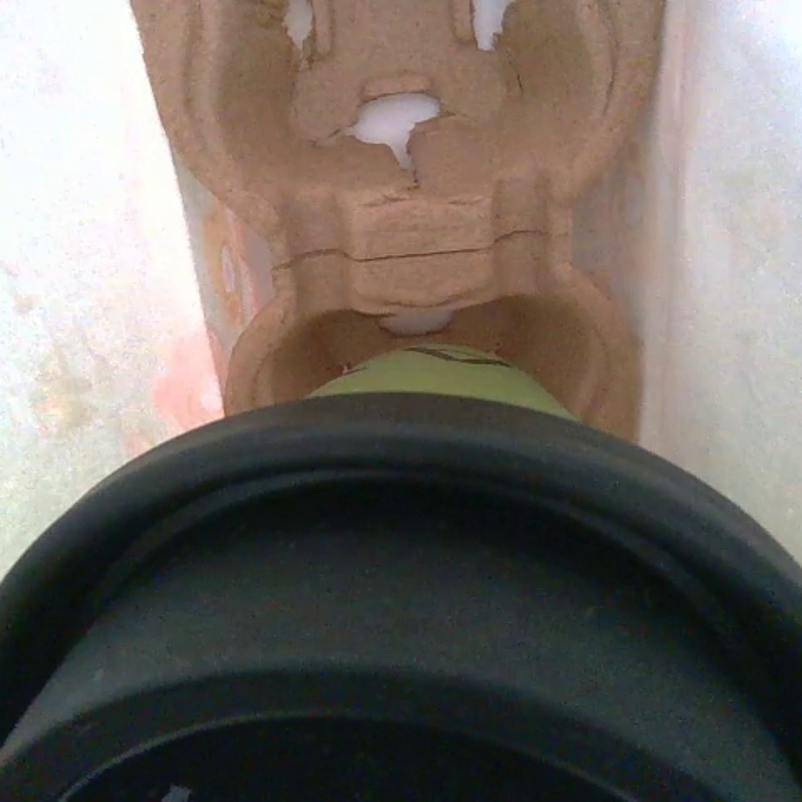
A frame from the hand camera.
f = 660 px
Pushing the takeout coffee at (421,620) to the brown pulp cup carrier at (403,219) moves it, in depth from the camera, farther
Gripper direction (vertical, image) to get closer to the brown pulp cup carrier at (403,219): up.
